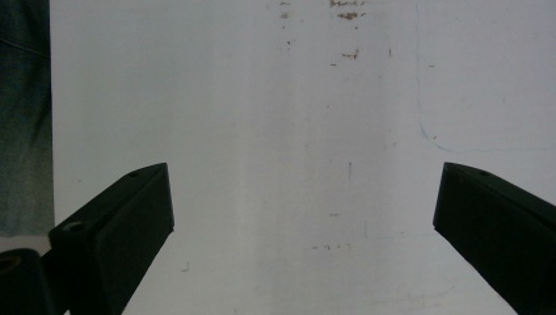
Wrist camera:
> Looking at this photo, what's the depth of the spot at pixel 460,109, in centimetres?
25.1 cm
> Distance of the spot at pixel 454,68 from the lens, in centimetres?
25.0 cm
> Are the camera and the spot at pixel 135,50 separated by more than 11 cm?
yes
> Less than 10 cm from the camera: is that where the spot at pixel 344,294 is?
no
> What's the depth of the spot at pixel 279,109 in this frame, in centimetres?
23.7 cm
